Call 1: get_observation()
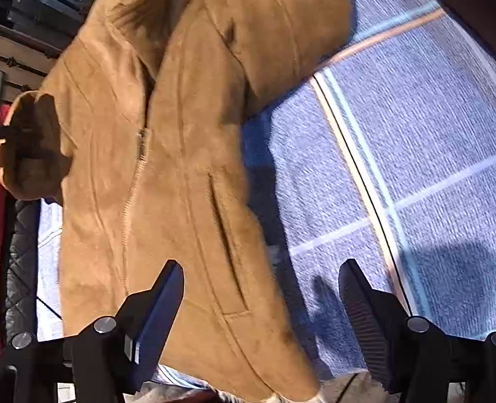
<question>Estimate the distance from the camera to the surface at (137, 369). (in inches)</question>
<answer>It's 2.7 inches away.</answer>
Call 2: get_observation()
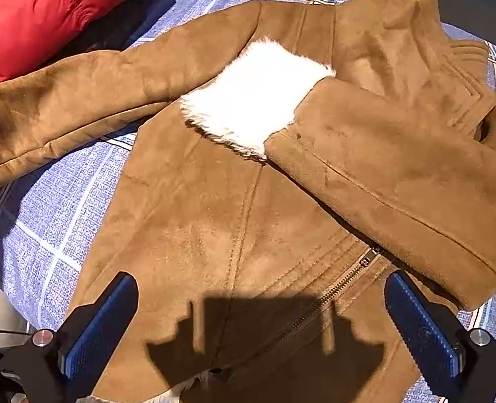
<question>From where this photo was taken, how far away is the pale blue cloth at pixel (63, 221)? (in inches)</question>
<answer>The depth is 13.7 inches.</answer>
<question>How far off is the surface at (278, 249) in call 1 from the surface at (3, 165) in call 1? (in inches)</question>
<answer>Somewhere around 14.8 inches.</answer>
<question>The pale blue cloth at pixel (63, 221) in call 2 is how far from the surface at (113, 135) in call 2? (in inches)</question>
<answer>Around 5.2 inches.</answer>
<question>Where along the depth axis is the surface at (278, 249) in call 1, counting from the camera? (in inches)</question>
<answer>10.9 inches.</answer>
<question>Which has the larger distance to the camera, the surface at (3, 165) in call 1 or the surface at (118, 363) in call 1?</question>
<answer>That would be the surface at (3, 165) in call 1.</answer>
